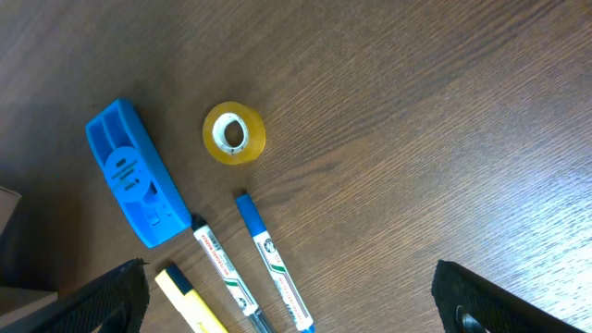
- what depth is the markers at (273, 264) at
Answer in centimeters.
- 26.8 centimeters.
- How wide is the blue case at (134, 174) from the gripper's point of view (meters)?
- 0.057 meters.
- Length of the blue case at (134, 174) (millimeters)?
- 145 millimeters.
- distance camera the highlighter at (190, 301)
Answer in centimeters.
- 29.4 centimeters.
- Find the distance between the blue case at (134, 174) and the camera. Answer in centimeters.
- 28.6 centimeters.
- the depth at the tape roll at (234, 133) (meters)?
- 0.285 meters.
